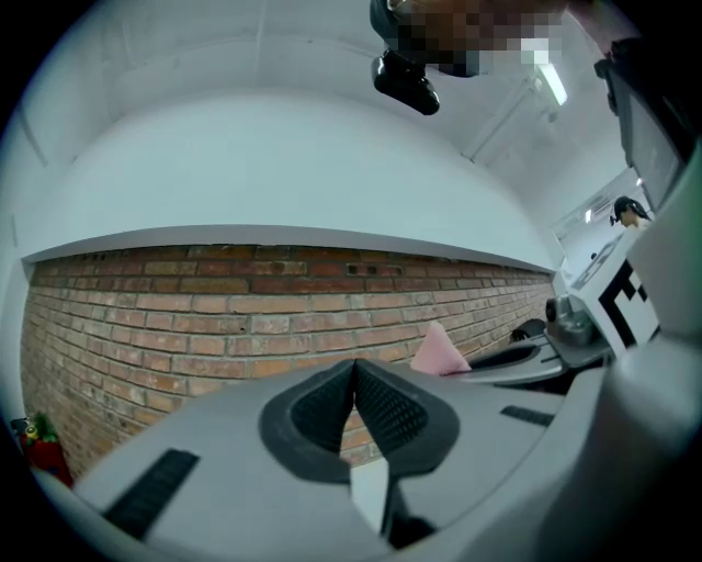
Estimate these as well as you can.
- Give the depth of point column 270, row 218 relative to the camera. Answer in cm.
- 37.8 cm
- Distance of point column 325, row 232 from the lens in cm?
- 43.3 cm
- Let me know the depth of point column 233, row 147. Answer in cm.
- 43.1 cm
